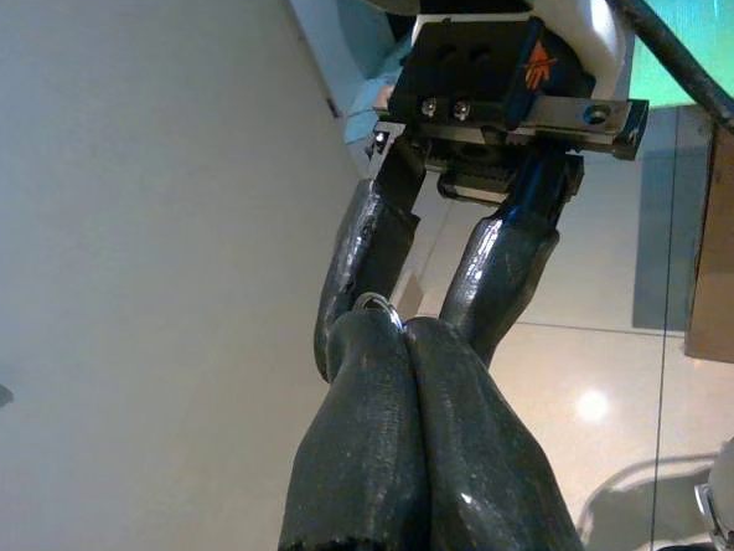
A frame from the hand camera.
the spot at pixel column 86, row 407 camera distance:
51.0cm
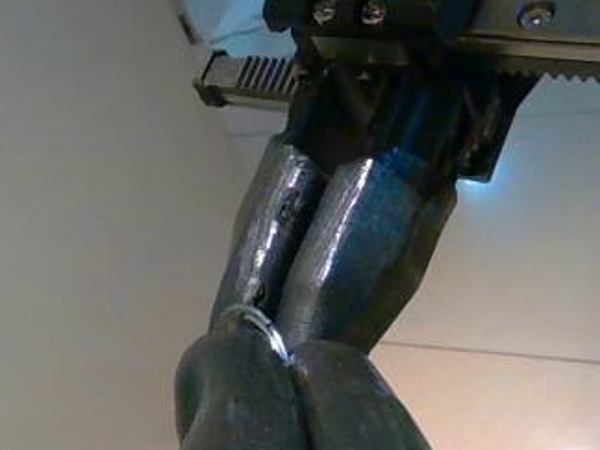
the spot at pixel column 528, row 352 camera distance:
97.1cm
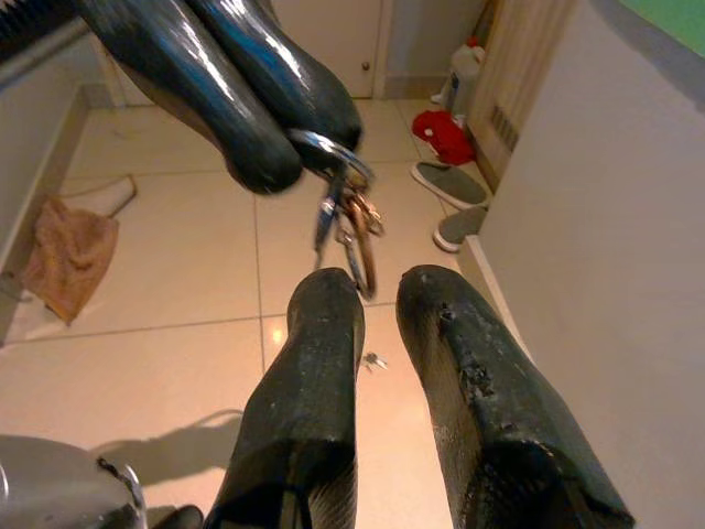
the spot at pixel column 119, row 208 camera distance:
116.9cm
